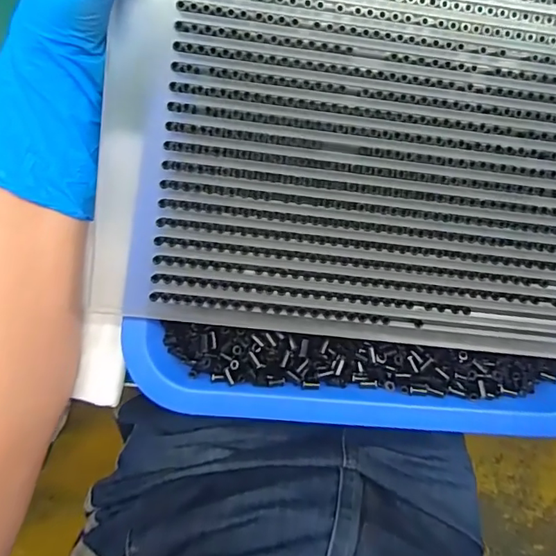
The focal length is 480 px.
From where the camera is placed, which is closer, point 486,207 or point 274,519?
point 486,207

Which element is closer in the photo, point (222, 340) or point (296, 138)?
point (296, 138)

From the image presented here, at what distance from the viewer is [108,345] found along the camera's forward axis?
1.067 feet

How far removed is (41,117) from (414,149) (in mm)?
199

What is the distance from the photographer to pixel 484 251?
0.270 meters

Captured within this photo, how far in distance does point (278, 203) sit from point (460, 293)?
117 mm

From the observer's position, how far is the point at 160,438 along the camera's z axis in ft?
1.481

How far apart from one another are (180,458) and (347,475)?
0.448ft

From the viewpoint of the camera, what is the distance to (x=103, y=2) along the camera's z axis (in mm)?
231

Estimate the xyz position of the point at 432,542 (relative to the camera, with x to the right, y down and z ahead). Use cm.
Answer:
(12.9, 21.3, 43.0)

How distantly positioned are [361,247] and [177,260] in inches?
4.06

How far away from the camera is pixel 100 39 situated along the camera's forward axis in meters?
0.242

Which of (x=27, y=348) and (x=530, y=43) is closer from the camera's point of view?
(x=530, y=43)

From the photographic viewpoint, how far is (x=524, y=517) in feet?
3.798

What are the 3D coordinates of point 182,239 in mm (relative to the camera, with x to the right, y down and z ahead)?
(-52, -23, 274)

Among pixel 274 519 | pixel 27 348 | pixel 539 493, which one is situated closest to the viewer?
pixel 27 348

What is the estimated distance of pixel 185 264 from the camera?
0.278m

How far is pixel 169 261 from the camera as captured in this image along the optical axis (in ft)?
0.909

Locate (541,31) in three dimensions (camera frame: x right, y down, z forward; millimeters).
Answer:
(145, -136, 236)

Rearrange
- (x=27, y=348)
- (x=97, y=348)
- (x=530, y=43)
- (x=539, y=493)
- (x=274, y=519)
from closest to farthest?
(x=530, y=43) → (x=27, y=348) → (x=97, y=348) → (x=274, y=519) → (x=539, y=493)

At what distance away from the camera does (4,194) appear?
0.841ft

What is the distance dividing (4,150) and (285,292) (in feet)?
0.535

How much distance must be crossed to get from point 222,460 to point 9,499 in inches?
7.24
